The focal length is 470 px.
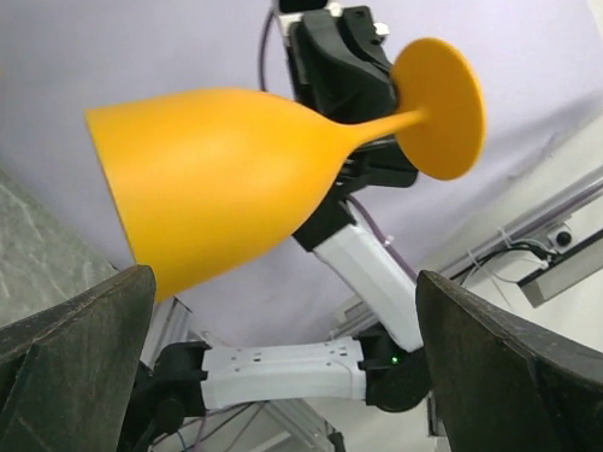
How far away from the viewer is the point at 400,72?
25.6 cm

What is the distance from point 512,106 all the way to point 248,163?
0.775 m

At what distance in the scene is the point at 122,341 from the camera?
11.9 cm

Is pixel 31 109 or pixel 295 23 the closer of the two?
pixel 295 23

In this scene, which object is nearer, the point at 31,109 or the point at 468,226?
the point at 31,109

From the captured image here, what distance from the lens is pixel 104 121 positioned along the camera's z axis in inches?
6.53

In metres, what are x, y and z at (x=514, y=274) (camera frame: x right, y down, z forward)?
(0.369, 0.083, 0.825)

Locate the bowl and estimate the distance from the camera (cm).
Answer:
[217, 185], 16.4 cm

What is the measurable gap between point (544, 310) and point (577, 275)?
0.973 feet

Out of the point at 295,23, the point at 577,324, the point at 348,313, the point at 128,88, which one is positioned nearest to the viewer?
the point at 295,23

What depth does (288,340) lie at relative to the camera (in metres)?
0.936

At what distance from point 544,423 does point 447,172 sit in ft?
0.589

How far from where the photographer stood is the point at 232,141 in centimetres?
16.9

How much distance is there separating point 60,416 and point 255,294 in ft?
2.621

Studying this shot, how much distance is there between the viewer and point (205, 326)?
0.910 m

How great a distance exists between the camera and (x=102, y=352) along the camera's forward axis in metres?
0.107

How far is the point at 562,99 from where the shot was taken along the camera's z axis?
2.732 feet

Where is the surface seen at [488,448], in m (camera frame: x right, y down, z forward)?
(0.037, 0.044, 0.095)
